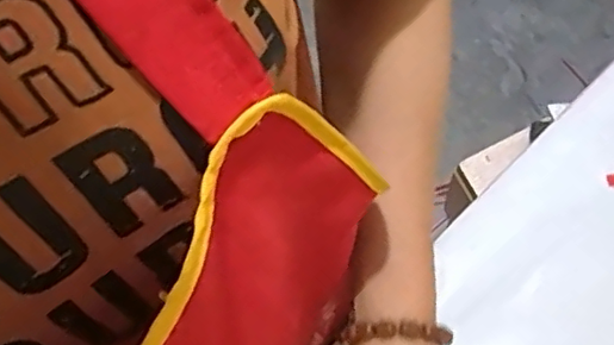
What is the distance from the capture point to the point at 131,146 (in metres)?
0.175

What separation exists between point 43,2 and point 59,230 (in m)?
0.059

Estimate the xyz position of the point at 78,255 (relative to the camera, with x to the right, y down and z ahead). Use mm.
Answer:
(-60, 22, 185)

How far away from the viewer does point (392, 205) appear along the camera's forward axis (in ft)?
0.995

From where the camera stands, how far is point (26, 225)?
173 mm

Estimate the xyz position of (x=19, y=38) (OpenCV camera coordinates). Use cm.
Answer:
(-6.1, -2.9, 15.2)

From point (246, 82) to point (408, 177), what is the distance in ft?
0.458

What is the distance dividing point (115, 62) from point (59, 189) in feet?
0.117

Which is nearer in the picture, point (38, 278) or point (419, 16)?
point (38, 278)

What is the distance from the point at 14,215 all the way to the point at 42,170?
0.044ft

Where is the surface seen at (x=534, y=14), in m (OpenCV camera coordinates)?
(0.555, -0.385, 1.556)

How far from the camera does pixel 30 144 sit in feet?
0.537

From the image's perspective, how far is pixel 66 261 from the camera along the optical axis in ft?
0.603

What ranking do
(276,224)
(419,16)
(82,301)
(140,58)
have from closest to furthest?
1. (140,58)
2. (82,301)
3. (276,224)
4. (419,16)

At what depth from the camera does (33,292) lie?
0.183 metres

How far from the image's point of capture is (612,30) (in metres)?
1.455

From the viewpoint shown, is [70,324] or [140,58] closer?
[140,58]

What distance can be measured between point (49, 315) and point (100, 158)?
0.050 metres

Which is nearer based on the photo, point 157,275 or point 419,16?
point 157,275

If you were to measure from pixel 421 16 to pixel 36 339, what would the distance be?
20.9cm

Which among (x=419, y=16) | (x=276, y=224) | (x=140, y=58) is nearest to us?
(x=140, y=58)

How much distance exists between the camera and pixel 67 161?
0.556ft

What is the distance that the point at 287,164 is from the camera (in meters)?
0.209
